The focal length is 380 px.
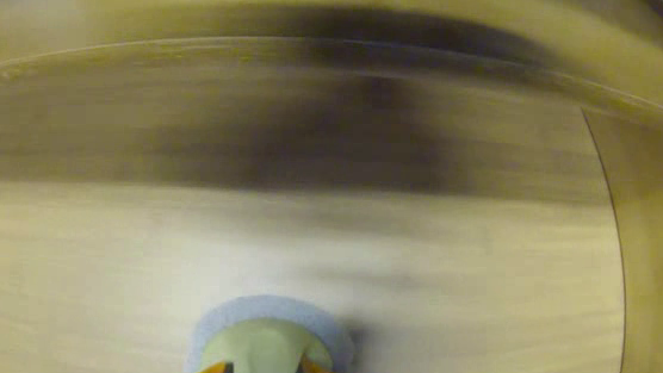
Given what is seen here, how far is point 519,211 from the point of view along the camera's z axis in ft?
0.78

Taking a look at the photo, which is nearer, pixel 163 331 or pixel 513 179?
pixel 163 331

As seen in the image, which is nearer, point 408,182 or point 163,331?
point 163,331

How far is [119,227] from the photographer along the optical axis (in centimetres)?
19.6

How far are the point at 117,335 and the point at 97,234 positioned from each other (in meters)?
0.07

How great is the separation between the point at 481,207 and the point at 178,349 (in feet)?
0.67

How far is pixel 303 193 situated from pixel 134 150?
11.3 centimetres

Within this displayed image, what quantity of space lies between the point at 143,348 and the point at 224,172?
0.13 m

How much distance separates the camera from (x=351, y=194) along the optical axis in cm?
22.6

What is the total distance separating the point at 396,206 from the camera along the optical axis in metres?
0.23

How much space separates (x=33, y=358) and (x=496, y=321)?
0.28m

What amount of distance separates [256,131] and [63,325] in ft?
0.59

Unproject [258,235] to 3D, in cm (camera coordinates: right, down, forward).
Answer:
(-4.0, 3.1, 20.8)

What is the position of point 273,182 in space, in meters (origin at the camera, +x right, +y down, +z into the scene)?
(-0.034, -0.003, 0.224)

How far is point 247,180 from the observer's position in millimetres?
222

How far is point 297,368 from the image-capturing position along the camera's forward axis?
0.418 feet

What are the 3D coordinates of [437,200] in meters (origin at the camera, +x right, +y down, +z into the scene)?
(0.066, 0.009, 0.232)

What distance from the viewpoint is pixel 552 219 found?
23.7cm

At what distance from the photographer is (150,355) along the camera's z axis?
16.6 centimetres

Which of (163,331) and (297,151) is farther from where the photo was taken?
(297,151)

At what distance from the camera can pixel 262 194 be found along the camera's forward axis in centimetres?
21.9
